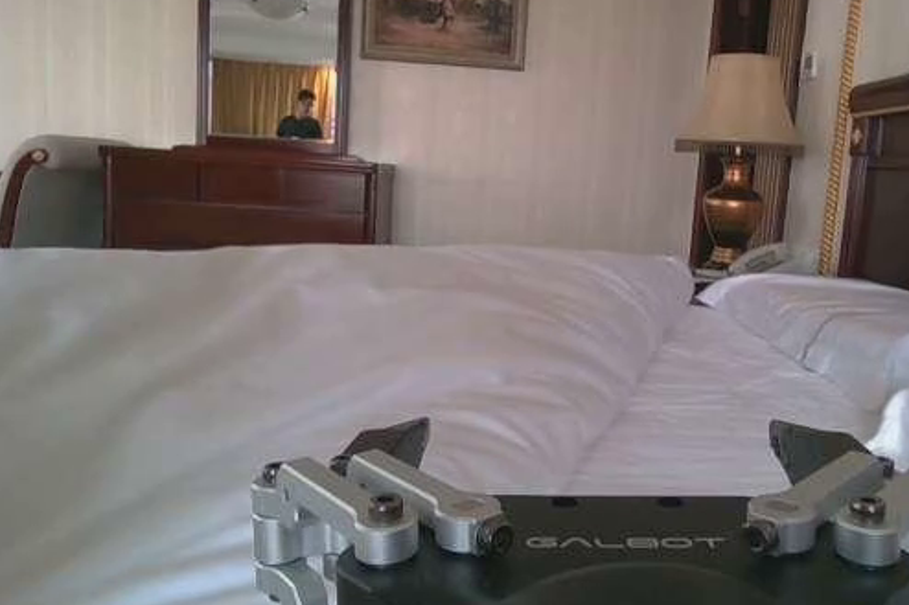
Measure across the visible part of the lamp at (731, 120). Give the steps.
Real span ~ 59.0 cm
Opposite edges: (715, 55), (757, 223)
Span in pixels = sqrt((757 - 715)**2 + (223 - 55)**2) = 173 px
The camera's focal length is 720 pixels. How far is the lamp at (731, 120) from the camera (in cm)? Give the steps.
Depth = focal length * real span / span in pixels = 720 * 59.0 / 173 = 245.5 cm
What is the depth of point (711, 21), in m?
3.67
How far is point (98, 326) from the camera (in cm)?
46.5
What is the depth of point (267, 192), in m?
3.14
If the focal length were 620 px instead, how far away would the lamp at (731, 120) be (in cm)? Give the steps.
Depth = focal length * real span / span in pixels = 620 * 59.0 / 173 = 211.4 cm
